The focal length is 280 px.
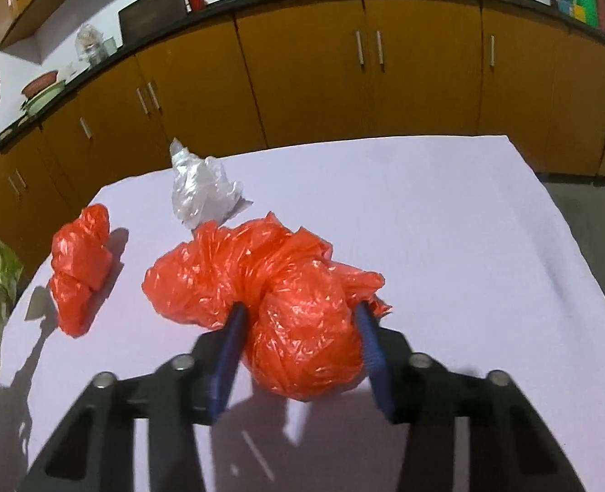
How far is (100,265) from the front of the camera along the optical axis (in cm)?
19.6

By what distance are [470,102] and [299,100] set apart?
0.570m

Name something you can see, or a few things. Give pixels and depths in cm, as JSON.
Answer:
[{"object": "crumpled orange bag", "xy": [221, 276], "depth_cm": 11.7}]

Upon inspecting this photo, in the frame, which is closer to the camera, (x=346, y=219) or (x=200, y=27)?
(x=346, y=219)

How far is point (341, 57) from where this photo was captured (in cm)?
67.9

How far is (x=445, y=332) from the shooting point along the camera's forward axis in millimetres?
130

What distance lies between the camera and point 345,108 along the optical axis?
799 millimetres

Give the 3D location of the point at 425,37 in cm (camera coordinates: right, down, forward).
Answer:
(36.0, -60.9, 58.9)

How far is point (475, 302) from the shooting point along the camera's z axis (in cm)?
13.6

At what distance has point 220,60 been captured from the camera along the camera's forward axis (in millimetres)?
703

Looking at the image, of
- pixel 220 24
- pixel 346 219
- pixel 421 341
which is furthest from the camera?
pixel 220 24

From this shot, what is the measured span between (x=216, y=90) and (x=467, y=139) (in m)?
0.803

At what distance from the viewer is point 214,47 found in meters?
0.671

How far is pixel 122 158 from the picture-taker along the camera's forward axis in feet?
3.222

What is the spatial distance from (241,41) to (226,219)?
735 millimetres

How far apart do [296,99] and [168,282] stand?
0.805 metres

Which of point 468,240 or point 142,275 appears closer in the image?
point 468,240

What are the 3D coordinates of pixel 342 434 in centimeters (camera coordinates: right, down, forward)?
(1.8, 8.7, 10.7)
